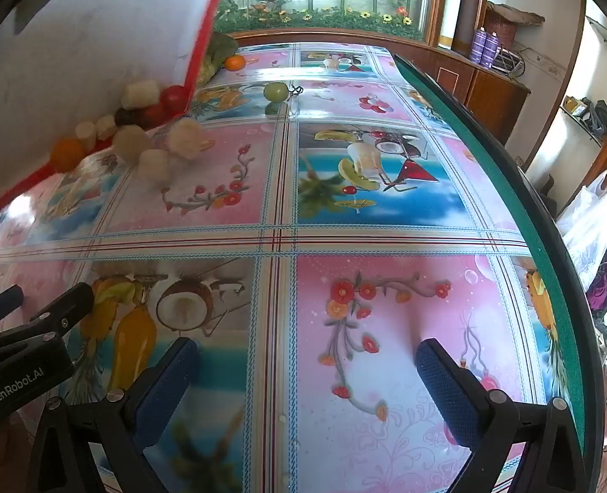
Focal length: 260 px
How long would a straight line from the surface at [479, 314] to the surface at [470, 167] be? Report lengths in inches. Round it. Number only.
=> 6
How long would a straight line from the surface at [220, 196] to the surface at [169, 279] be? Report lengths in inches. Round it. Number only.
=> 3
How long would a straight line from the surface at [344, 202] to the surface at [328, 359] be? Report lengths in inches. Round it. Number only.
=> 4
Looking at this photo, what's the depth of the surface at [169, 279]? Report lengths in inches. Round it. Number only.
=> 5
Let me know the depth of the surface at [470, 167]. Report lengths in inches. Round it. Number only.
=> 8
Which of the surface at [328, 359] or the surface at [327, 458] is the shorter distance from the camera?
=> surface at [327, 458]
